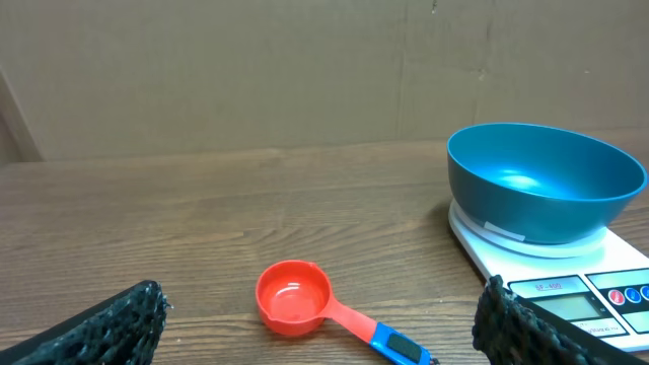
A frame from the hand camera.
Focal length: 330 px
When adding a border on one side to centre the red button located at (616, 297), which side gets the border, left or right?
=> right
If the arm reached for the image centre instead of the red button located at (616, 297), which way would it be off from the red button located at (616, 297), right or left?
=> left
